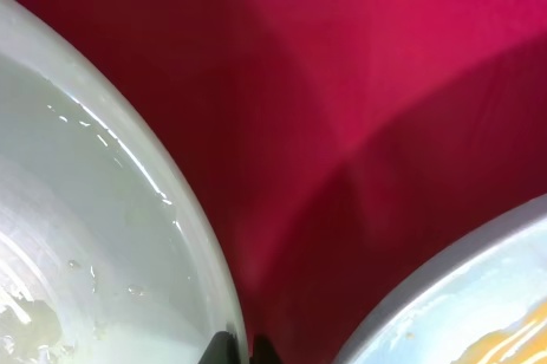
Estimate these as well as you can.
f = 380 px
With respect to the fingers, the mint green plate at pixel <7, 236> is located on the left.
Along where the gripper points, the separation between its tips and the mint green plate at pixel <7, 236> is 0.016m.
